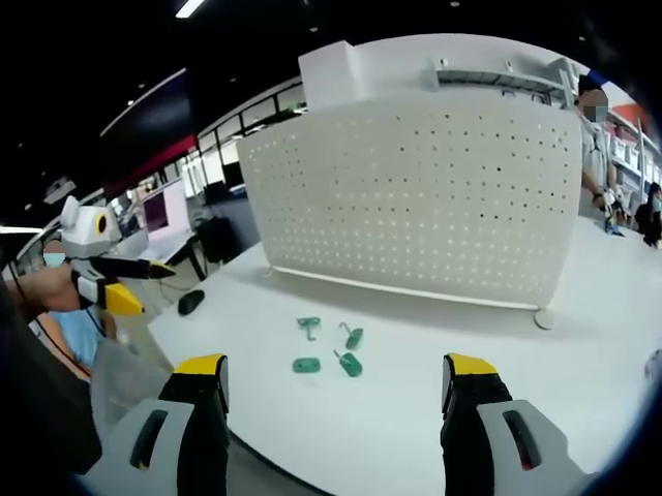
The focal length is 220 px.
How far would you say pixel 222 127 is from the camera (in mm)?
4129

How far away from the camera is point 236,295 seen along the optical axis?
0.534 m

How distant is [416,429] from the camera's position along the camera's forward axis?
194mm

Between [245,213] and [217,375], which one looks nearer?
[217,375]

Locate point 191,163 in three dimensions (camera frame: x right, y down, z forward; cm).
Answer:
(-388.3, -250.7, 464.2)

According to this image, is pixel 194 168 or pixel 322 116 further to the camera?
pixel 194 168

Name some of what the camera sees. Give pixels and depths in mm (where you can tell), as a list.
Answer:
- white table (579,393)
- white perforated mounting plate (414,196): 334 mm
- person (591,124)

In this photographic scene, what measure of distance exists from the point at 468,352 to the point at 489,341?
0.049 meters

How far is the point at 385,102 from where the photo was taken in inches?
10.83

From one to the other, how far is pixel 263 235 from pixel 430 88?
2.675 metres

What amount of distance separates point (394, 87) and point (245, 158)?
2599mm

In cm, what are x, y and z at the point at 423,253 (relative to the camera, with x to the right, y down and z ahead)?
(16.1, -0.4, 37.6)

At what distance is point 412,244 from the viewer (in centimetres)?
37.9

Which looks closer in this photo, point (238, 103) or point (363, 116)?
point (363, 116)

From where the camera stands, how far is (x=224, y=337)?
396mm

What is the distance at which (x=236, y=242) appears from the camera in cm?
272.1

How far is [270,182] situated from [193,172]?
595.6cm

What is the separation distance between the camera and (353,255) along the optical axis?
45.7 centimetres
